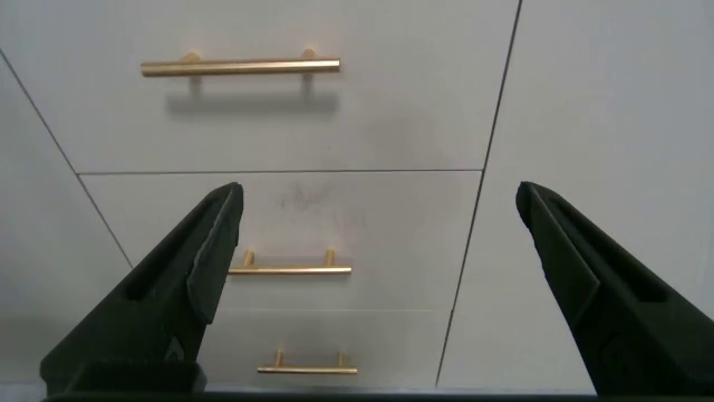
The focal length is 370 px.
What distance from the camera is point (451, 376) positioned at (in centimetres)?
66.8

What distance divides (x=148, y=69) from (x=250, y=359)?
0.50m

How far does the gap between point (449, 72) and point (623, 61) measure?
14.2 centimetres

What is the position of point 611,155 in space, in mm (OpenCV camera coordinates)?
(250, -44, 352)

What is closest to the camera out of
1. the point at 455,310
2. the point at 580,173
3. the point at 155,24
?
the point at 155,24

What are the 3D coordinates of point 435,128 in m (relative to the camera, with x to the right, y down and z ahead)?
(0.073, -0.065, 0.331)

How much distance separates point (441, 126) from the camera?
0.33 metres

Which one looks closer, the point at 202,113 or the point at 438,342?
the point at 202,113

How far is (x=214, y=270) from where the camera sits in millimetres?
98

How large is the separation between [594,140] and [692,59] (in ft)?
0.29

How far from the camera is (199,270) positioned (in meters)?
0.09

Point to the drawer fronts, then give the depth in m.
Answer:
[301,212], 0.393 m

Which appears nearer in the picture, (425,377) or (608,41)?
(608,41)

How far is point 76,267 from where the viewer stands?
448 millimetres

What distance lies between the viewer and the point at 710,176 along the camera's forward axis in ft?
1.22

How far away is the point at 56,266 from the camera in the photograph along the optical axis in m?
0.45

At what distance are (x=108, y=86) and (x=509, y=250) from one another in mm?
441

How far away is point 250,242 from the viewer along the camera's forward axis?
1.386ft
